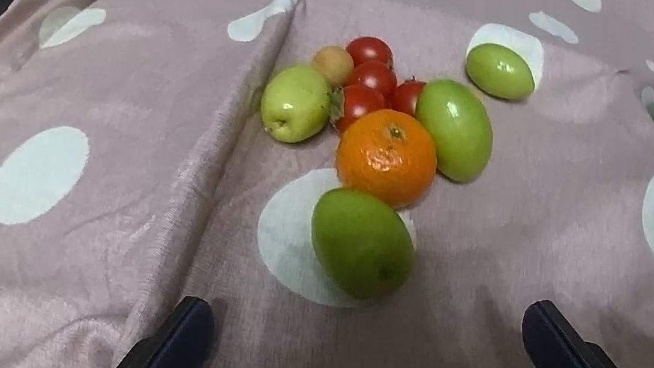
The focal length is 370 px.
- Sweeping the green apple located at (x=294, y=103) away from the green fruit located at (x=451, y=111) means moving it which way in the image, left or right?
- Left.
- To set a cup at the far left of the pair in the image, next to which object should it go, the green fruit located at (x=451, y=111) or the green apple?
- The green apple.
